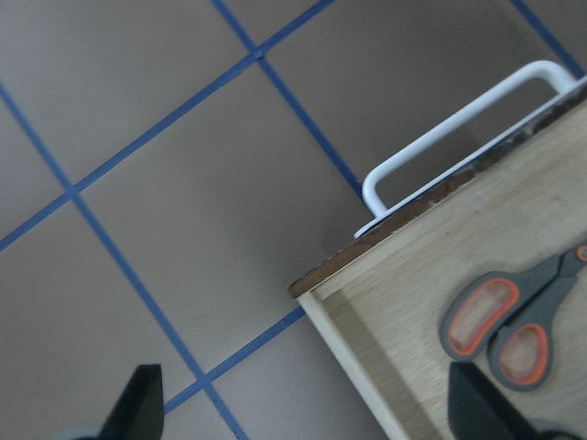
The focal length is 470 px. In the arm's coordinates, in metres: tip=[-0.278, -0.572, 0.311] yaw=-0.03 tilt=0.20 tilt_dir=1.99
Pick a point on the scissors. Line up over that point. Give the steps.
Scissors: at (504, 310)
Spot straight below the gripper: (304, 308)
Offset right in the picture: about 0.142 m
Offset up in the picture: about -0.006 m
Picture right, in the arm's axes = (cos(yaw), sin(yaw)) = (cos(-0.03), sin(-0.03)) = (1.000, -0.030)
Picture up, in the arm's axes = (-sin(yaw), cos(yaw)) = (0.030, 1.000)
Move = offset right * picture right + offset up * picture up = 0.142 * (1.000, -0.030) + (-0.006) * (0.030, 1.000) = (0.142, -0.010) m
Target = tip + move = (-0.278, -0.572) + (0.142, -0.010) = (-0.136, -0.582) m
Length of the move = sqrt(0.142^2 + (-0.010)^2) = 0.142 m
Already lined up (within 0.02 m)? 0.142 >= 0.02, so no
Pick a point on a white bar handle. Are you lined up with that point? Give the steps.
White bar handle: at (544, 70)
Spot straight below the gripper: (304, 308)
Offset right in the picture: about 0.171 m
Offset up in the picture: about 0.163 m
Picture right, in the arm's axes = (cos(yaw), sin(yaw)) = (cos(-0.03), sin(-0.03)) = (1.000, -0.030)
Picture up, in the arm's axes = (-sin(yaw), cos(yaw)) = (0.030, 1.000)
Move = offset right * picture right + offset up * picture up = 0.171 * (1.000, -0.030) + 0.163 * (0.030, 1.000) = (0.176, 0.158) m
Target = tip + move = (-0.278, -0.572) + (0.176, 0.158) = (-0.102, -0.414) m
Length of the move = sqrt(0.176^2 + 0.158^2) = 0.237 m
Lined up (within 0.02 m)? 0.237 >= 0.02, so no
